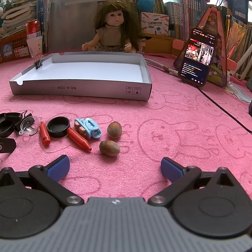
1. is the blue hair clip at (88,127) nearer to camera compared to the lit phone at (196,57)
Yes
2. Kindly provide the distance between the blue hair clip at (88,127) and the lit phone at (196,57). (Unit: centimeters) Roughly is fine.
Around 34cm
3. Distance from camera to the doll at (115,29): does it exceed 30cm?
Yes
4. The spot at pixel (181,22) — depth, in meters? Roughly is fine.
Around 0.47m
